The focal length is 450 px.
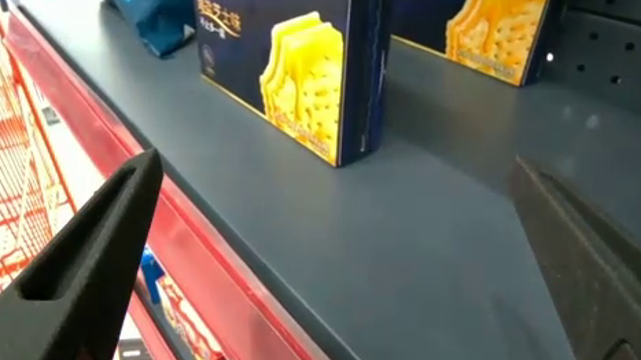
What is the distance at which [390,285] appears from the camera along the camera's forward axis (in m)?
0.229

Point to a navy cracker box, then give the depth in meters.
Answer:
[295,50], 0.281 meters

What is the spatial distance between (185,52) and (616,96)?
1.221 feet

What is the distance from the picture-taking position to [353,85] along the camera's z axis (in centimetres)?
26.8

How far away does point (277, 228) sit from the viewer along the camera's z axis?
0.836 ft

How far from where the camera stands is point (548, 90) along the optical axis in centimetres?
37.5

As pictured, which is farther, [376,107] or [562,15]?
[562,15]

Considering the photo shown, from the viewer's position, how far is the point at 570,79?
0.382 metres

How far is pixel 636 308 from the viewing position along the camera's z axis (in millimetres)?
77

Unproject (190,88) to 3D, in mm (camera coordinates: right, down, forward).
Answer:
(-108, -75, 366)

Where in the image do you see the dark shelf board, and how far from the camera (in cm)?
(419, 249), 24.7 cm

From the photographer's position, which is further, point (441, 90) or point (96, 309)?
point (441, 90)

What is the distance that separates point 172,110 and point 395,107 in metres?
0.173

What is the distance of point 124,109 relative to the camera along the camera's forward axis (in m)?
0.342

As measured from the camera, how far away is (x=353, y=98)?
0.896 feet

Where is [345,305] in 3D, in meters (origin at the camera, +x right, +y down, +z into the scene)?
(0.012, 0.062, 0.219)

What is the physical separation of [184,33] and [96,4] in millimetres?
168

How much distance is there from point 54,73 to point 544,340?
0.442m

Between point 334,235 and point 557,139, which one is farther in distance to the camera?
point 557,139
